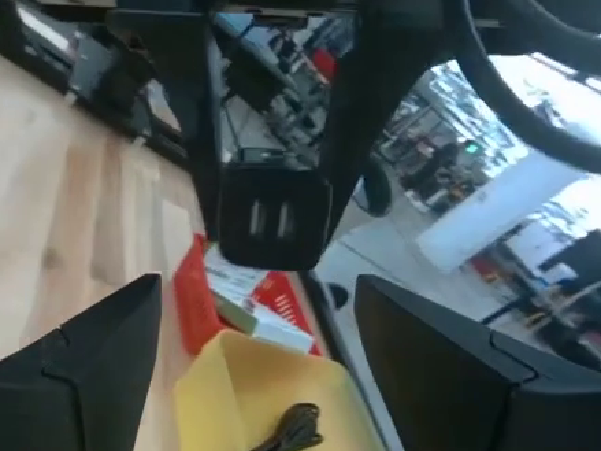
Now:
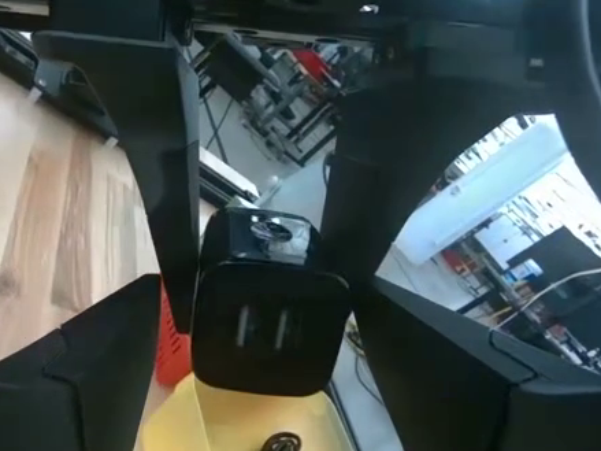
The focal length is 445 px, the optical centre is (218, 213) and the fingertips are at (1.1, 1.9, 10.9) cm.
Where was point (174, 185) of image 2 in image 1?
[204, 124]
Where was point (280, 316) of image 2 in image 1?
[281, 208]
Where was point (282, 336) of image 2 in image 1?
[283, 226]
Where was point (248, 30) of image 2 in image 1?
[254, 9]
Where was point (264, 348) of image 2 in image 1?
[270, 236]
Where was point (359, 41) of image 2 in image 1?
[338, 13]
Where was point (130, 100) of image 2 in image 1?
[174, 60]
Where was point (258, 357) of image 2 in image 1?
[266, 244]
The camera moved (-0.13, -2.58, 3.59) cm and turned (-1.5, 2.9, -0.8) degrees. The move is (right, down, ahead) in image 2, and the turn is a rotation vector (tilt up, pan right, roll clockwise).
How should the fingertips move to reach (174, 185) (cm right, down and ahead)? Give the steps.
Same point in image 1: (204, 124)
Lens distortion: small
With the camera's turn undone = (204, 124) rotated by (1.5, -2.9, 0.8) degrees = (183, 111)
Parallax in y = 111 - 185 = -74 px
Pixels from centre = 111 - 213 = -102 px
Depth = (focal length * move down - pixels from centre * move ahead) / parallax = (445 * (-2.58) - (-102) * 3.59) / (-74) = (-1148.1 - (-366.18)) / (-74) = -781.92 / (-74) = 10.6 cm
Right of the camera = (x - centre x) * depth / focal length = (174 - 218) * 10.6 / 445 = -1.0 cm
Down from the camera = (y - centre y) * depth / focal length = (185 - 213) * 10.6 / 445 = -0.7 cm
Offset = (right, down, depth) - fingertips = (-1.0, -0.7, 10.6) - (1.1, 1.9, 10.9) = (-2.1, -2.6, -0.3) cm
Would the fingertips close on that exact spot? no
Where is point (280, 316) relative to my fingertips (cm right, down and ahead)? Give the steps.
Same point in image 1: (281, 208)
Lens distortion: small
With the camera's turn undone = (281, 208) rotated by (1.5, -2.9, 0.8) degrees = (258, 197)
Parallax in y = 197 - 316 = -119 px
Pixels from centre = 197 - 213 = -16 px
Depth = (focal length * move down - pixels from centre * move ahead) / parallax = (445 * (-2.58) - (-16) * 3.59) / (-119) = (-1148.1 - (-57.44)) / (-119) = -1090.66 / (-119) = 9.2 cm
Right of the camera = (x - centre x) * depth / focal length = (280 - 218) * 9.2 / 445 = 1.3 cm
Down from the camera = (y - centre y) * depth / focal length = (316 - 213) * 9.2 / 445 = 2.1 cm
Offset = (right, down, depth) - fingertips = (1.3, 2.1, 9.2) - (1.1, 1.9, 10.9) = (0.2, 0.2, -1.7) cm
Would the fingertips close on that exact spot? yes
